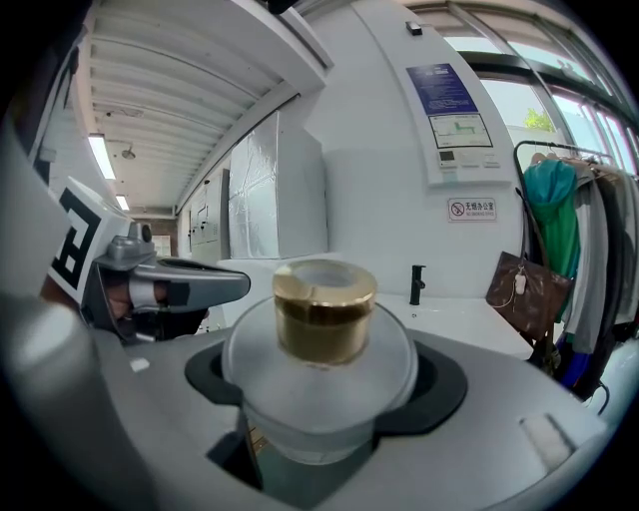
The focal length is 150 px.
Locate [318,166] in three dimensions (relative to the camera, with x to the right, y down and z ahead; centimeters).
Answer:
(-2.0, -47.8, 76.5)

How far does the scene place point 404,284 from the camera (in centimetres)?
68.9

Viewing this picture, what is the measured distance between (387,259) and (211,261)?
1.082 meters

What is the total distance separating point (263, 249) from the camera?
58.6 cm

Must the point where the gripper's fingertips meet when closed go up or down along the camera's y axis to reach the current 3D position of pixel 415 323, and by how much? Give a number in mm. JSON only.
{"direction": "down", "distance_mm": 190}

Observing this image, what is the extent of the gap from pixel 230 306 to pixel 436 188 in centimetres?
115.5

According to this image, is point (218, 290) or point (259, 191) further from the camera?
point (259, 191)

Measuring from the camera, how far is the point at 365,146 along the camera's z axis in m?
0.737

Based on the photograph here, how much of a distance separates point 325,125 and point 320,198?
1.924ft

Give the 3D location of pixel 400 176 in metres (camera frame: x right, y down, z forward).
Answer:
(0.400, -0.387, 0.664)

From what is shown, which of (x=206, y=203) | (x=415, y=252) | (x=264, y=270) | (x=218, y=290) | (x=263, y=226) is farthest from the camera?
(x=206, y=203)

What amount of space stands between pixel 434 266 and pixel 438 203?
11.91 inches

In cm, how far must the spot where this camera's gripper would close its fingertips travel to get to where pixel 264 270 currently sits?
40.6

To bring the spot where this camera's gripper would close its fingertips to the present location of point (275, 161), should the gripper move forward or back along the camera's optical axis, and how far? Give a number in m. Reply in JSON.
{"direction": "forward", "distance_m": 0.418}

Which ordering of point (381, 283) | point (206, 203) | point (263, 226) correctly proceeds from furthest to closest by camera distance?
point (206, 203)
point (381, 283)
point (263, 226)

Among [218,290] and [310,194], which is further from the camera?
[310,194]

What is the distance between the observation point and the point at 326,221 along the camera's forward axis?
88.6 cm

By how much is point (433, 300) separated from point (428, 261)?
18.3cm

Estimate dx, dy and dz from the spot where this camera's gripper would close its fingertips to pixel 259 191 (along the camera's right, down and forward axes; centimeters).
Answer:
(-25.7, -31.3, 47.8)

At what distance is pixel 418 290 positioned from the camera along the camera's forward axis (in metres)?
0.573

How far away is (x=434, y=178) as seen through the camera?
55.0 cm

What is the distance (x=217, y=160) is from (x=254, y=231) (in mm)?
2036

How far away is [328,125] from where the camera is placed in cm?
84.3

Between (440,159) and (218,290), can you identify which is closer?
(218,290)

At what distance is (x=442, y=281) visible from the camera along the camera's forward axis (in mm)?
593

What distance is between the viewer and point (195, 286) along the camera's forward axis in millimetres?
93

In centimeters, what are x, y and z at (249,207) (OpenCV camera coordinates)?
(-32.8, -20.7, 62.9)
